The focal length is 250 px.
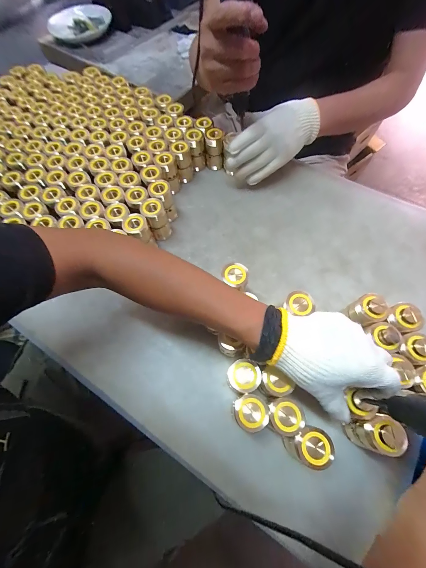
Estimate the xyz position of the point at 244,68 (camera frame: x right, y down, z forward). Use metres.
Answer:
(0.045, -0.307, 0.351)

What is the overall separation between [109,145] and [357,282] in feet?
1.741

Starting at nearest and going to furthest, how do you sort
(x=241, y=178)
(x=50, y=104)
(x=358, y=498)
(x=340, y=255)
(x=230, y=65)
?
(x=358, y=498) → (x=230, y=65) → (x=340, y=255) → (x=241, y=178) → (x=50, y=104)

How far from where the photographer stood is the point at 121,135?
49.4 centimetres

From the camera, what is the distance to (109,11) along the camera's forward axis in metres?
0.779

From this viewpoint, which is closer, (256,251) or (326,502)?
(326,502)

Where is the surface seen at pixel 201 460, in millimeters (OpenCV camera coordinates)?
(-16, 240, 334)

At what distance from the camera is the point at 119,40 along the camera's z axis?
77.2 cm

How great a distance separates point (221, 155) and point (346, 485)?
0.586 meters

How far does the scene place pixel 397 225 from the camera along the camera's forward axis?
0.471 meters

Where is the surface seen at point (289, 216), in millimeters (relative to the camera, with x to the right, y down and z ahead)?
(147, -130, 473)

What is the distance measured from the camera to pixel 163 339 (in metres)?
0.396

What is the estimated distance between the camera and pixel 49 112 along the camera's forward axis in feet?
1.731

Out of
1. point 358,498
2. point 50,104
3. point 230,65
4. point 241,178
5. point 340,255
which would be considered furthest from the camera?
point 50,104

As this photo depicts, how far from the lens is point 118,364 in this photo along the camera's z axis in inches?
15.04

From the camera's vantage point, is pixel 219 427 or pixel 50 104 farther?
pixel 50 104

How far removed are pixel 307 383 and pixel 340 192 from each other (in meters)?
0.412

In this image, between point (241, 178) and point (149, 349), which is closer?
point (149, 349)

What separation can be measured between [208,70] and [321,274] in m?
0.368

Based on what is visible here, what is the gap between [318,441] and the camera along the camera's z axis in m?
0.278

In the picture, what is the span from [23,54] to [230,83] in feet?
2.805

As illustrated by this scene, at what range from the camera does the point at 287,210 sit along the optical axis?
0.477m

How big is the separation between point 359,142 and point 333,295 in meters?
1.264
